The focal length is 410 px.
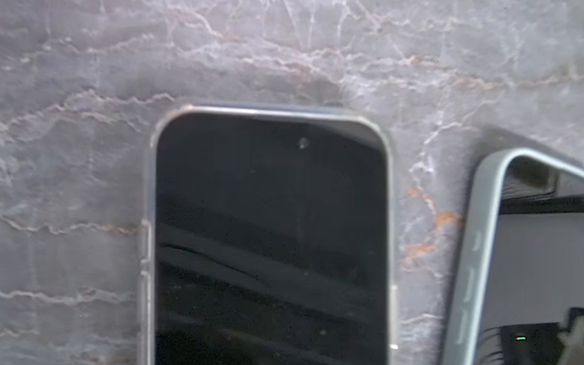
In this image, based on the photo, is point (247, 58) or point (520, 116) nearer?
point (247, 58)

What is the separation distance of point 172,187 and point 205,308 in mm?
32

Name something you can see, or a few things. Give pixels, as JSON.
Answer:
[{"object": "clear-cased phone", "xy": [270, 279]}]

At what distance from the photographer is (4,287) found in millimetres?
91

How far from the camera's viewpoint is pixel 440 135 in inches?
6.42

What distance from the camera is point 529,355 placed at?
16.4 cm

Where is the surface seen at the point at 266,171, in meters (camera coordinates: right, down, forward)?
(-0.008, -0.003, 0.118)

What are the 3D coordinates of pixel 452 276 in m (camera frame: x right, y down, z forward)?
(0.056, 0.033, 0.160)

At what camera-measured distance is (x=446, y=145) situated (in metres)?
0.164

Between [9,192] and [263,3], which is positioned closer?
[9,192]

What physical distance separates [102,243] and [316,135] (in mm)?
69

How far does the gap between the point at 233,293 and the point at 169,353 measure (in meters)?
0.023

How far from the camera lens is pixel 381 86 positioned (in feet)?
0.500

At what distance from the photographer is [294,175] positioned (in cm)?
12.2

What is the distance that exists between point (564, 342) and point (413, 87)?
10.6 centimetres

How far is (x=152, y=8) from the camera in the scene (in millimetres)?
116

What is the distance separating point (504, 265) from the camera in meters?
0.160

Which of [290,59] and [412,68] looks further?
[412,68]
